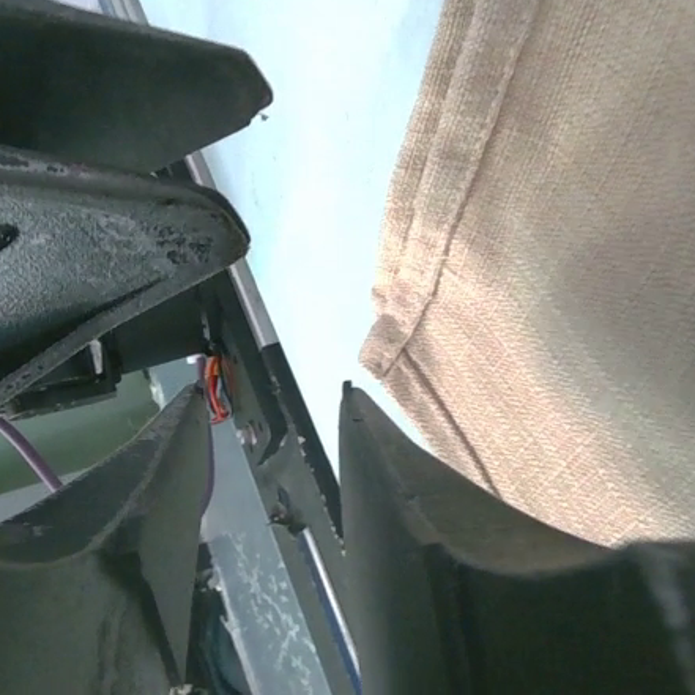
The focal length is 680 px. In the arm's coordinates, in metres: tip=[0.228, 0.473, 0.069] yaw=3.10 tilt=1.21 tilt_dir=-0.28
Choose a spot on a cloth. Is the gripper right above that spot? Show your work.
Cloth: pixel (651, 349)
Spot straight below the gripper: (464, 341)
Gap right in the picture: about 0.044 m
Gap up in the picture: about 0.034 m
Picture right, in the arm's axes = (cos(yaw), sin(yaw)) = (cos(3.10), sin(3.10)) = (-0.999, 0.042)
Picture up, in the arm's axes = (-sin(yaw), cos(yaw)) = (-0.042, -0.999)
Move = gap right * picture right + gap up * picture up = 0.044 * (-0.999, 0.042) + 0.034 * (-0.042, -0.999) = (-0.045, -0.032) m
Target = tip + move = (0.228, 0.473) + (-0.045, -0.032) = (0.183, 0.441) m
Distance to move = sqrt((-0.045)^2 + (-0.032)^2) = 0.055 m
Lined up (within 0.02 m)? 0.055 >= 0.02, so no
